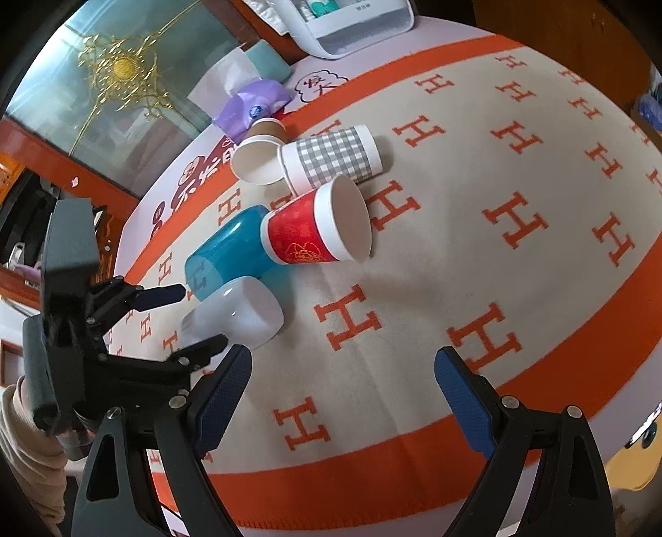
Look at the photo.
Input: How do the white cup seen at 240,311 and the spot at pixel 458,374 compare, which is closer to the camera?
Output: The spot at pixel 458,374
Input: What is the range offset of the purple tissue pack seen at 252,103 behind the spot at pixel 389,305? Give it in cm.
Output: ~14.0 centimetres
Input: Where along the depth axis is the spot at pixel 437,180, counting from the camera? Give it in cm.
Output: ~21.9 centimetres
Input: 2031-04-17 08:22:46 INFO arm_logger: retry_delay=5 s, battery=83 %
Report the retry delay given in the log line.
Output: 5 s
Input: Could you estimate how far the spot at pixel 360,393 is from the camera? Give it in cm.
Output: ~19.2 centimetres
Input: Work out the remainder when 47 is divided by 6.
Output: The remainder is 5, because 6 times 7 is 42 and 47 minus 42 is 5.
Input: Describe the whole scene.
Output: Several cups lie on their sides on a round table covered with a cream cloth patterned with the letter H. A tissue pack sits behind them, and the dark jaws of a gripper reach in from the bottom of the view. Another dark gripper and part of a person's sleeve can be seen on the left.
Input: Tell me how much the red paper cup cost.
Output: Can't tell from the photo
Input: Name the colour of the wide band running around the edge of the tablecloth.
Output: Orange-red
